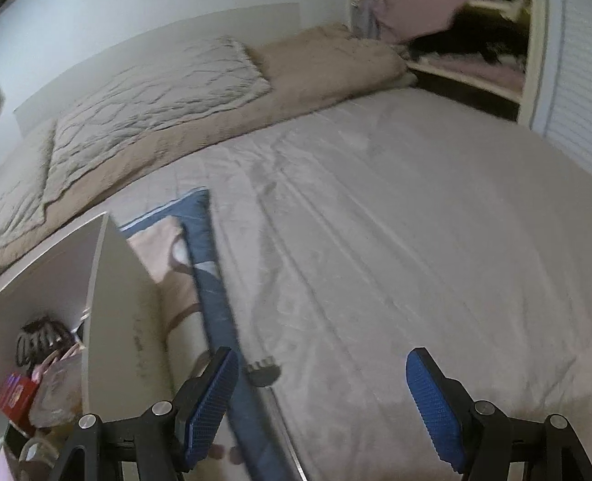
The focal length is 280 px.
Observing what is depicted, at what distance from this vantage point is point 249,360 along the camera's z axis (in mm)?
224

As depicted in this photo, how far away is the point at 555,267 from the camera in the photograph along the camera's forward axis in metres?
0.228

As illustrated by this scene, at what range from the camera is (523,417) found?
136mm

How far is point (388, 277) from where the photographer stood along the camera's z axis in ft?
0.875

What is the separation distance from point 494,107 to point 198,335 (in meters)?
0.827

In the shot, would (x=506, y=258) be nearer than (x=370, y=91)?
Yes

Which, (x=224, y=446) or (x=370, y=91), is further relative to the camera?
(x=370, y=91)

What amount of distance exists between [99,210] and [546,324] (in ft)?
2.535

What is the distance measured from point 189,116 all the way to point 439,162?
53.9 centimetres

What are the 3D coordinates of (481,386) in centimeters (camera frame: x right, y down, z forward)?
(14.6, 11.2, 16.7)

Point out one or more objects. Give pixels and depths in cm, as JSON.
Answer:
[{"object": "box", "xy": [103, 284], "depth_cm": 16.5}, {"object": "beige bed", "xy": [413, 238], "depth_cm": 30.1}, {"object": "small dark hair clip", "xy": [263, 370], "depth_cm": 21.4}]

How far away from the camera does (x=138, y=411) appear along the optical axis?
133 mm

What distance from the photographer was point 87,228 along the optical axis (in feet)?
0.716

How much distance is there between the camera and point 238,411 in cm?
17.8

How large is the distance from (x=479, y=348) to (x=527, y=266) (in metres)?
0.132

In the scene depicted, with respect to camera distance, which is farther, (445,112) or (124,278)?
(445,112)

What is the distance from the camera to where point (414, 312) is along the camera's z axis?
9.17 inches

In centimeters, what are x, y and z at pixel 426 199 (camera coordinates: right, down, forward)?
(17.4, -6.0, 35.4)
